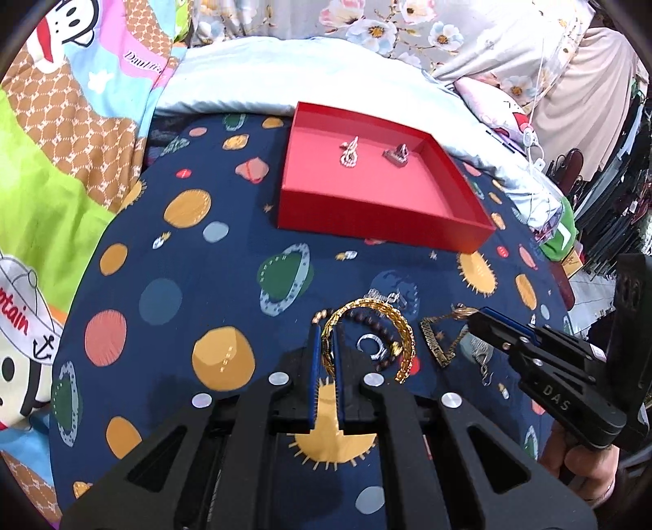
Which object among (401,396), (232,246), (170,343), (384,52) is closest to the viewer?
(401,396)

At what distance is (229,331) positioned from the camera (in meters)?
0.173

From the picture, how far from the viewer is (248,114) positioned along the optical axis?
363 millimetres

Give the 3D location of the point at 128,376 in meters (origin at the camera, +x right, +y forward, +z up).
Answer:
(-0.146, 0.129, -0.082)

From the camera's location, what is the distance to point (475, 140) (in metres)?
0.530

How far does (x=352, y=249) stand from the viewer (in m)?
0.242

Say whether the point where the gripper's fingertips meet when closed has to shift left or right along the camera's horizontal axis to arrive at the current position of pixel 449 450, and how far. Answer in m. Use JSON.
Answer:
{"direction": "right", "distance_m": 0.035}

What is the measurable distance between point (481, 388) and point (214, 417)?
0.233 metres

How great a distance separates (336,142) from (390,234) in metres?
0.200

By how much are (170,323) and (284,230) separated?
0.135 meters

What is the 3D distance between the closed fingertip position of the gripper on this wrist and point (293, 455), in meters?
0.096

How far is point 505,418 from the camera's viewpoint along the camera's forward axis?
16.8 cm

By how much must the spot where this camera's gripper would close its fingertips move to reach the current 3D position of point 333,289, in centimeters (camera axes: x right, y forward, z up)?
(0.6, 8.3, 1.4)

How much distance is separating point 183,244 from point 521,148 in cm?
133.4

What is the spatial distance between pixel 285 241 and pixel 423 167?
290 millimetres

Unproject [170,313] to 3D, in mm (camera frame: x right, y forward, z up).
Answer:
(-122, 167, -38)

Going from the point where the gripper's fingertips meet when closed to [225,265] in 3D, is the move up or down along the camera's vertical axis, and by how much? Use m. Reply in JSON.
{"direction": "up", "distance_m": 0.035}

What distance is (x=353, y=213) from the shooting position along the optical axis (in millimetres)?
222

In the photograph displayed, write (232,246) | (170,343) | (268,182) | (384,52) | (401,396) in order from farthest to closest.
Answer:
(384,52) > (268,182) > (232,246) > (170,343) > (401,396)

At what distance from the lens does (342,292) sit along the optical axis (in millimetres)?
213

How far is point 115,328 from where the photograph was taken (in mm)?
144

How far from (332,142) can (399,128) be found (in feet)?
0.412

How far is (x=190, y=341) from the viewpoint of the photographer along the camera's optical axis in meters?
0.160

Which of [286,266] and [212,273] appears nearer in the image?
[212,273]

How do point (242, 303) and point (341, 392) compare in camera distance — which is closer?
point (341, 392)

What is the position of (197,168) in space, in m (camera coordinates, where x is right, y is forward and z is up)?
(-0.160, 0.267, 0.120)

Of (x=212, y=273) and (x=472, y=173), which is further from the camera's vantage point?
(x=472, y=173)
